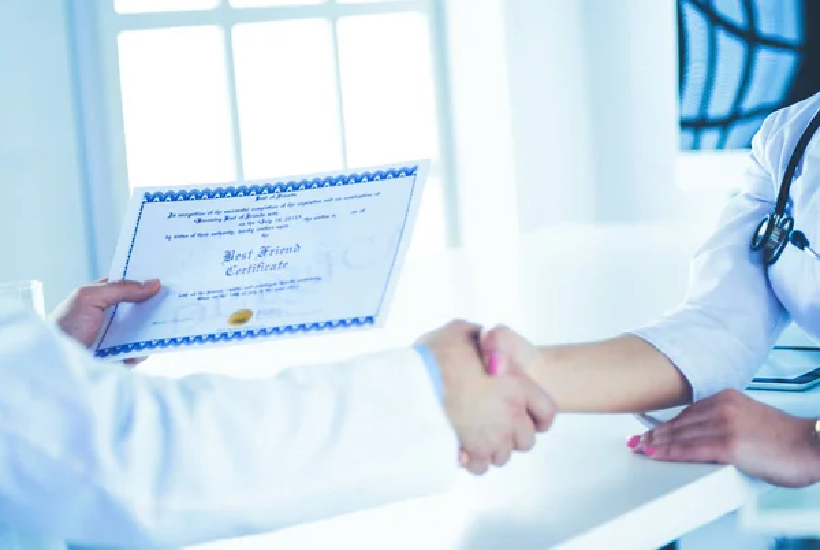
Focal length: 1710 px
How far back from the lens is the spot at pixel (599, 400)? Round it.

Around 1.7 metres.

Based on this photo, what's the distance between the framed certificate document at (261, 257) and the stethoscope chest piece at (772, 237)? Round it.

Around 0.6 metres.

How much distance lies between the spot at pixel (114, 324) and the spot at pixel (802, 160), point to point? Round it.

Around 0.8 metres.

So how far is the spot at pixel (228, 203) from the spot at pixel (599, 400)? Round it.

Around 0.4 metres.

